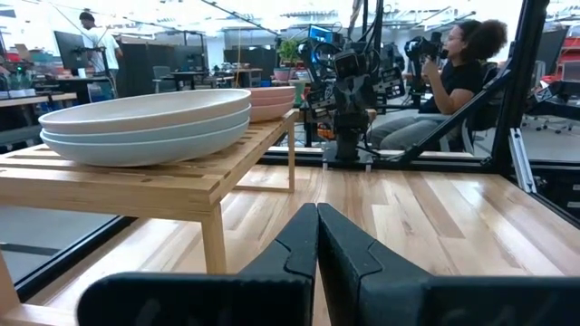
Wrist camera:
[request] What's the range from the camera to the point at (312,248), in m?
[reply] 0.069
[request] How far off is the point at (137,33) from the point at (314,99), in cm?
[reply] 483.5
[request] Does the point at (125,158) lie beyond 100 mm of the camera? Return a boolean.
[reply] true
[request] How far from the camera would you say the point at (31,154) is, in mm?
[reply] 301
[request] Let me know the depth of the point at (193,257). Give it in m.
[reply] 0.412
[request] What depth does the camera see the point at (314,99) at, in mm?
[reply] 611
